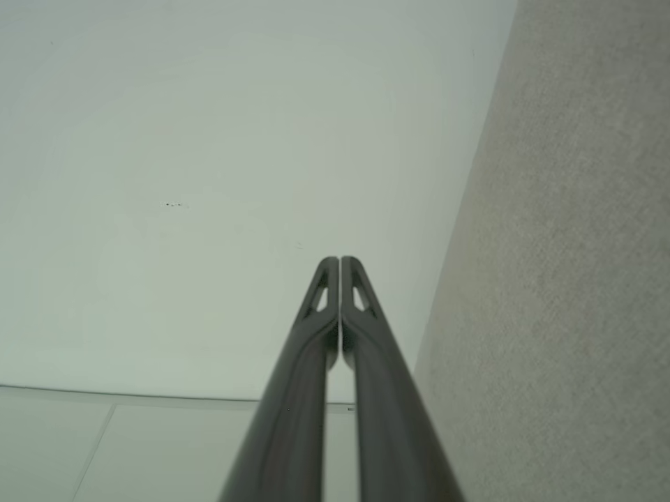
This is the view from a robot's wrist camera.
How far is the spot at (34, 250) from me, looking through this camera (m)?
It's roughly 0.680 m from the lens.

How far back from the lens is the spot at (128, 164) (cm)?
Somewhere near 60.9 cm.

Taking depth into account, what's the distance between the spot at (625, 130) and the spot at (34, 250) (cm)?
About 92.1 cm.

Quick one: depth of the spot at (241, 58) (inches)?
Close to 20.8 in.

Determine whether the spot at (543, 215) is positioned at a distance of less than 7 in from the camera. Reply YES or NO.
NO.

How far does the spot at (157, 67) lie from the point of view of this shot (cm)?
Somewhere near 53.0 cm.

